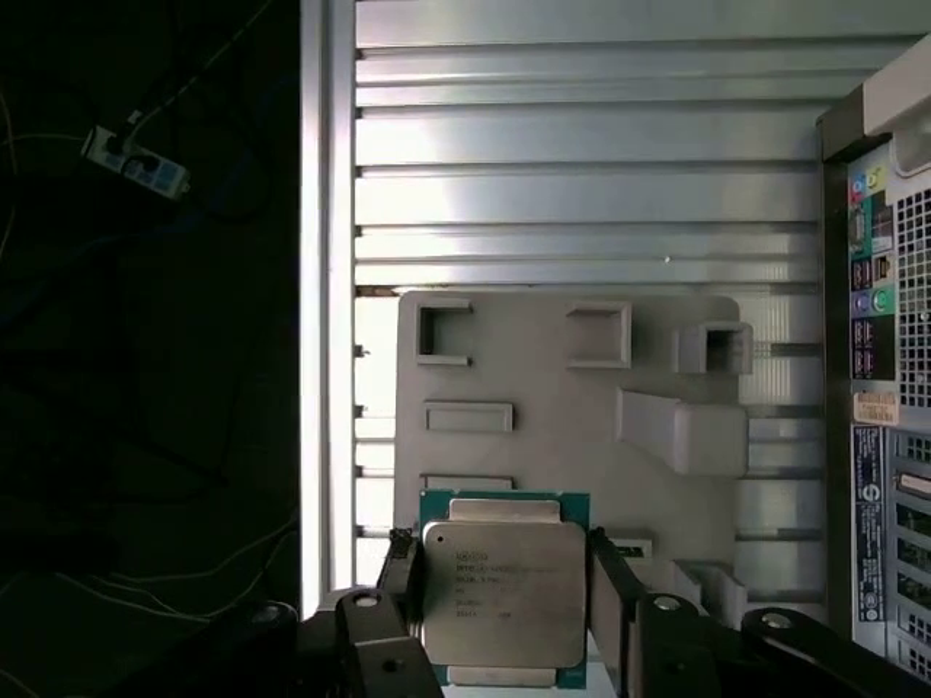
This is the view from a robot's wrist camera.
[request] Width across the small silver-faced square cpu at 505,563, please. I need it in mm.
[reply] 40 millimetres.
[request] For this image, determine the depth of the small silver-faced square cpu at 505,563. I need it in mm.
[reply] 145 millimetres.
